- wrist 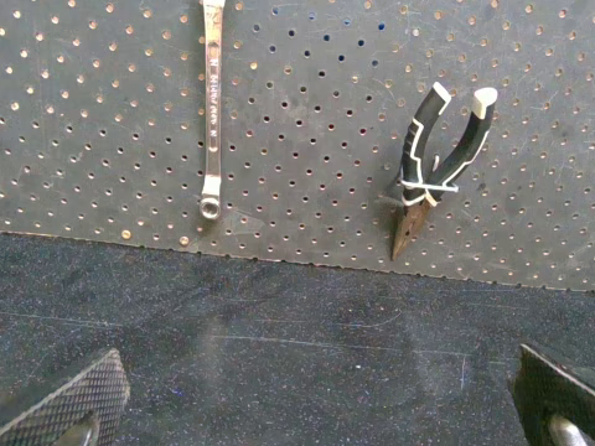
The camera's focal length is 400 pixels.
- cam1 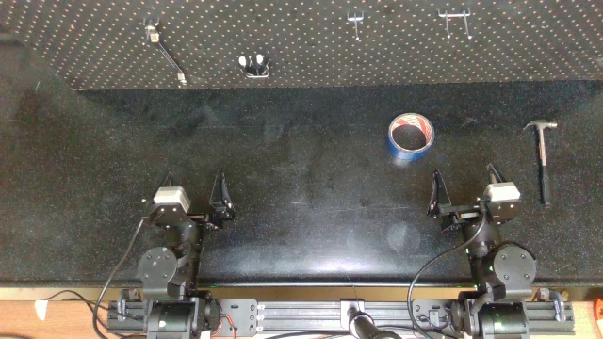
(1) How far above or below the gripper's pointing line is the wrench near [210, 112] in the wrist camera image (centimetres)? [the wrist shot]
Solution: up: 1.3
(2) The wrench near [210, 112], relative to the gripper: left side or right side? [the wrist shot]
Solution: left
